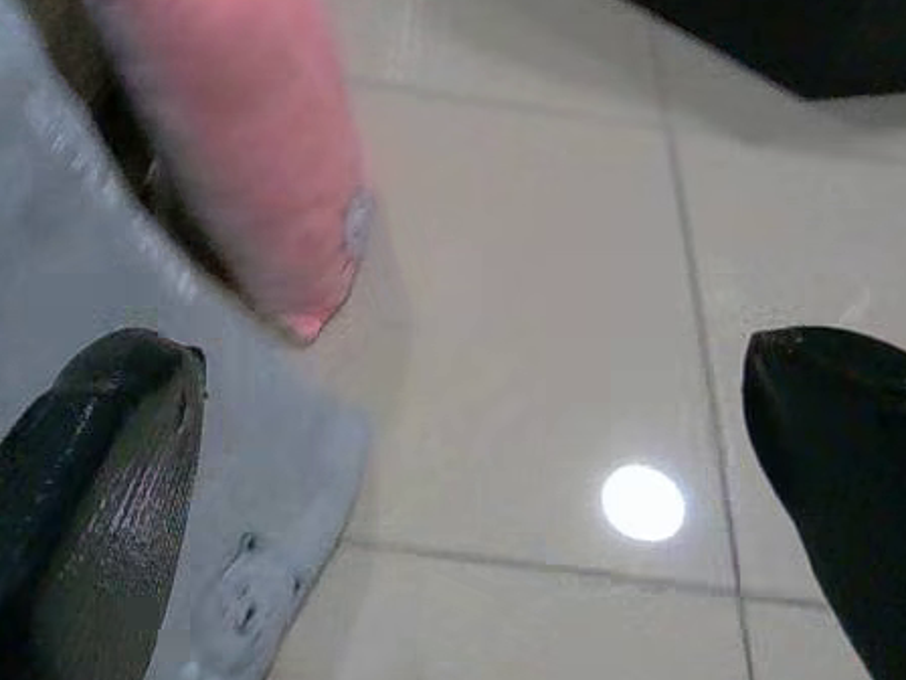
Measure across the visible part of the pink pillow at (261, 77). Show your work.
Actual size ≈ 13.8 cm
Opposite edges: (150, 126), (331, 47)
Apparent size = √((331 − 150)² + (126 − 47)²) = 197 px
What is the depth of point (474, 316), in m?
0.754
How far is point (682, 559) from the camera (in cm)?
62.9
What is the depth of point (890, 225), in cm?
85.2
